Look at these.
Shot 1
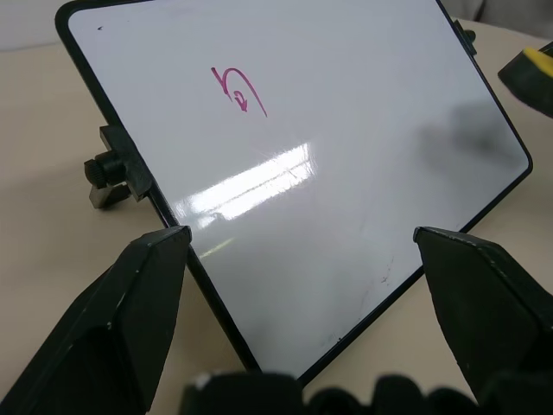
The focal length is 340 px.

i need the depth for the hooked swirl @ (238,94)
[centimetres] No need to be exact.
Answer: 18 centimeters
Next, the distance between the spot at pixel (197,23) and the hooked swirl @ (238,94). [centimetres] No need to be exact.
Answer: 4 centimeters
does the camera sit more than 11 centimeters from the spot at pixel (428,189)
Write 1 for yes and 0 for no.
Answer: 1
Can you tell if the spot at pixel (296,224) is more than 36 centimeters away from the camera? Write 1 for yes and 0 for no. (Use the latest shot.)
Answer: 0
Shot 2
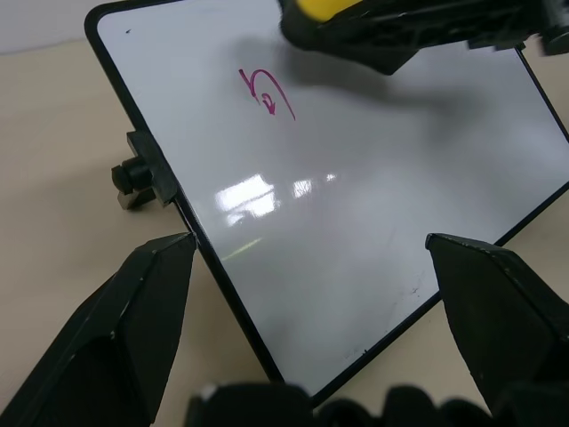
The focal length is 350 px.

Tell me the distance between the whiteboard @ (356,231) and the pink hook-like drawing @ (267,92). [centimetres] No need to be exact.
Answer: 8 centimeters
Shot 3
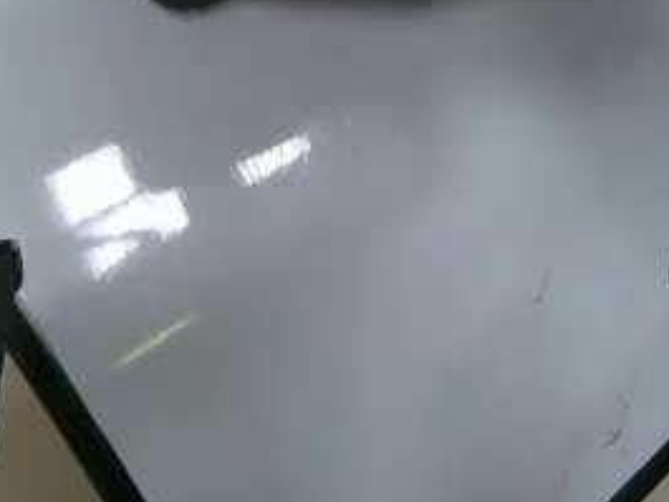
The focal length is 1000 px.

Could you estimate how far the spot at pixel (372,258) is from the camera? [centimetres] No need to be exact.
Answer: 18 centimeters
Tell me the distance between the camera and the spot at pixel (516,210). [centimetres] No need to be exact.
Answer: 20 centimeters
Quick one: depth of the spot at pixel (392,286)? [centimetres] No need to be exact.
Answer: 18 centimeters
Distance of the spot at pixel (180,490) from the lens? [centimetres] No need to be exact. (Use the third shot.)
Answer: 16 centimeters
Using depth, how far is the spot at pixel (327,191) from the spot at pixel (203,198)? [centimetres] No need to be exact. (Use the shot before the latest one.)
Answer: 6 centimeters
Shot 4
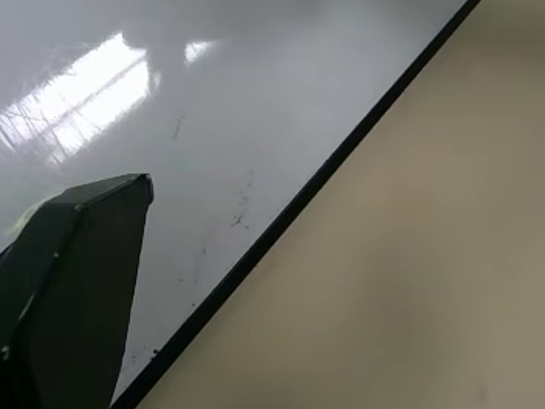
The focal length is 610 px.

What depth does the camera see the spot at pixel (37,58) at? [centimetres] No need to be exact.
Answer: 16 centimeters
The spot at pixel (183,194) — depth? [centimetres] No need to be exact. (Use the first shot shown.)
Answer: 15 centimeters
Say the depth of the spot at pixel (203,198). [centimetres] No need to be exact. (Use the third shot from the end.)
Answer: 15 centimeters
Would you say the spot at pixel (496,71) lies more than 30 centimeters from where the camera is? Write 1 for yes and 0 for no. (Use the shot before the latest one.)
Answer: 0
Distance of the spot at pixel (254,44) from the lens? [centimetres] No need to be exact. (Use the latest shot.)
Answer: 19 centimeters
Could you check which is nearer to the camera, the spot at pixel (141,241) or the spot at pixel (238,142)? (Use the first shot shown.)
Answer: the spot at pixel (141,241)
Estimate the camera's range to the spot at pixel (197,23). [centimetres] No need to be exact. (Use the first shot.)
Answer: 18 centimeters
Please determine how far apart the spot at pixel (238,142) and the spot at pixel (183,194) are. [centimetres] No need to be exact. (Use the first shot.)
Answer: 4 centimeters
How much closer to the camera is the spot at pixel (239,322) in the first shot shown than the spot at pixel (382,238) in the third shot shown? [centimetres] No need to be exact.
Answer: 4 centimeters
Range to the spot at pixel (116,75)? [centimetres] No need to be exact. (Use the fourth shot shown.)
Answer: 17 centimeters
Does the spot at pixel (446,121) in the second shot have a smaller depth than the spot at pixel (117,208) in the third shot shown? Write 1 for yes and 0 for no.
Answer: 0
